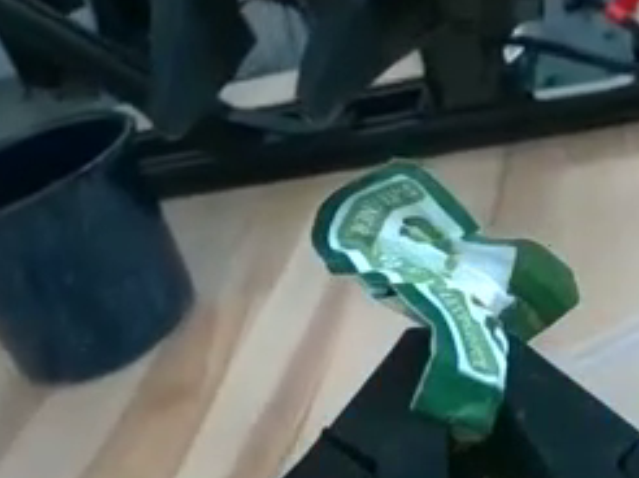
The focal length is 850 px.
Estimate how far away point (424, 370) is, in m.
0.092
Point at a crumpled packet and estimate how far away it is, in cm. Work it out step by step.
Pixel: (442, 289)
Edges: (316, 219), (508, 348)
Size in pixels = sqrt((508 - 316)^2 + (348 - 219)^2) = 231 px
True size: about 2.7 cm
Distance from the camera = focal length * true size / size in pixels = 850 * 2.7 / 231 = 9.9 cm
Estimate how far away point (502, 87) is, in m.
0.439
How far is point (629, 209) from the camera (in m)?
0.363
